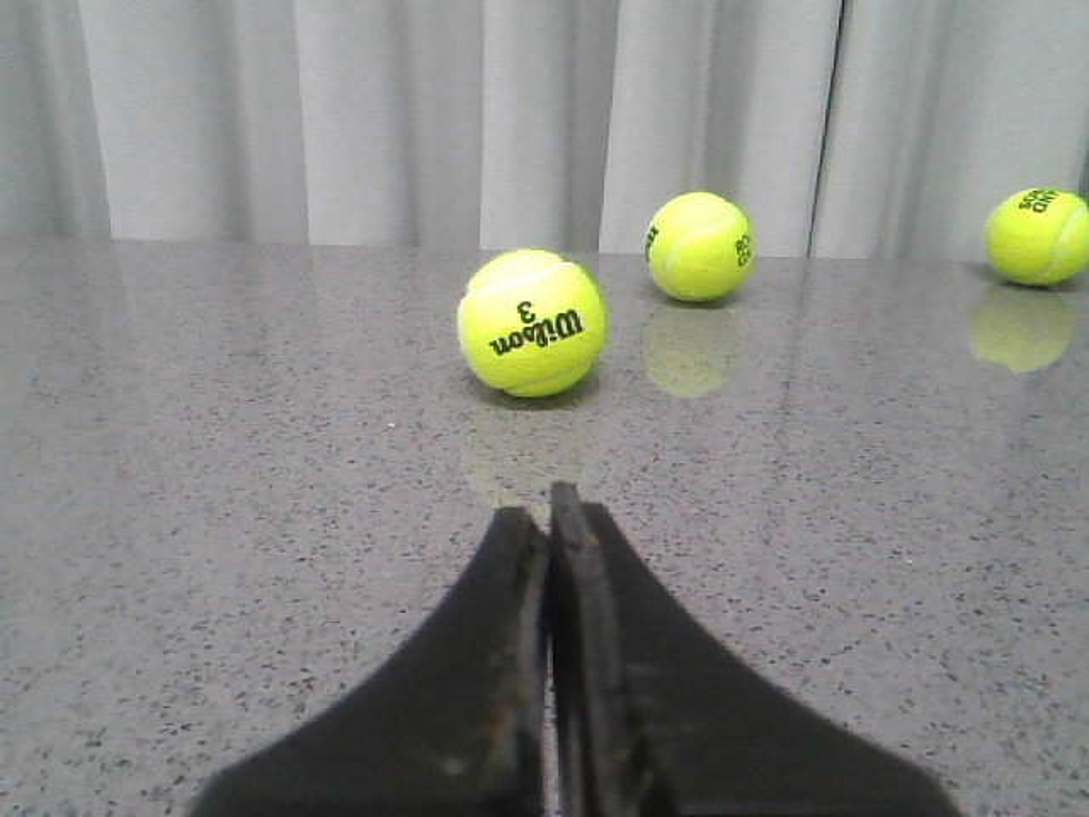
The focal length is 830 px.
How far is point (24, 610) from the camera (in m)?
0.258
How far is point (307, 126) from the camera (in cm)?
64.6
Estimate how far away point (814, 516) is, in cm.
30.8
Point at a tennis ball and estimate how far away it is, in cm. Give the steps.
Position in the image: (531, 310)
Edges: (456, 322), (604, 322)
Size in the image = 604 − 456 = 148 px
Real size ≈ 6.9 cm
Distance from the camera = focal length × real size ÷ size in the image = 830 × 6.9 ÷ 148 = 38.7 cm
